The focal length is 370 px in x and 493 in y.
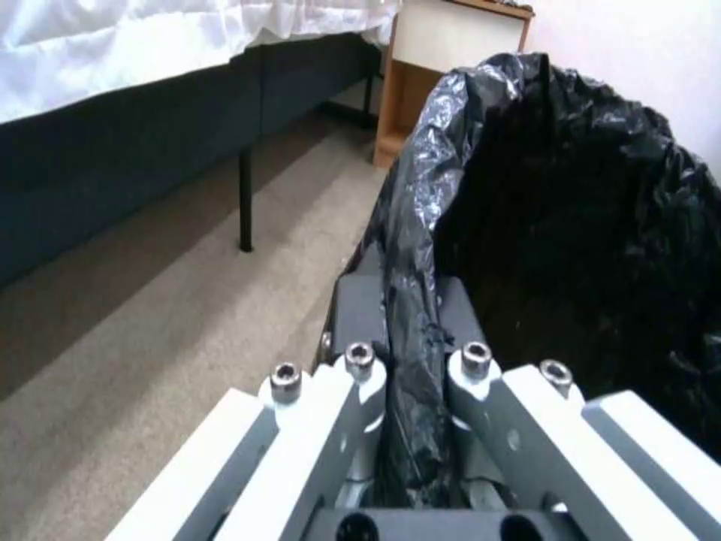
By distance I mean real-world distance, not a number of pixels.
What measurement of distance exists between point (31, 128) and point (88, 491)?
0.968ft

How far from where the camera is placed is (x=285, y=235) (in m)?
0.86

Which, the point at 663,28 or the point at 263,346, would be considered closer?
the point at 263,346

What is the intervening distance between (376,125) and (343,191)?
0.59m

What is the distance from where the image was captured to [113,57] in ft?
1.04

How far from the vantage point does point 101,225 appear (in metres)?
0.40

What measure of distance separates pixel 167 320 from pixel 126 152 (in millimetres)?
260

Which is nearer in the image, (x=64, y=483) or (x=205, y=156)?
(x=64, y=483)

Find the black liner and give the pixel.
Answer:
(411, 330)

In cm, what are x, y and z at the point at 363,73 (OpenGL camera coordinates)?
(1.1, 52.1, -130.0)

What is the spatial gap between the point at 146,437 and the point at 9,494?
0.13 metres

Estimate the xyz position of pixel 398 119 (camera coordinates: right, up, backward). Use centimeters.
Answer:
(15.1, 44.0, -144.4)

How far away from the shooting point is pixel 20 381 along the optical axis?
479mm

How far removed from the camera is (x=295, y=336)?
2.085 feet

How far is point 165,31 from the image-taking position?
0.35 m

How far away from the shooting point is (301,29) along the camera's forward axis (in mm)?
672

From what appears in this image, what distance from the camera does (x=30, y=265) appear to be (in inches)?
13.28

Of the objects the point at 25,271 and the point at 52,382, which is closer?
the point at 25,271
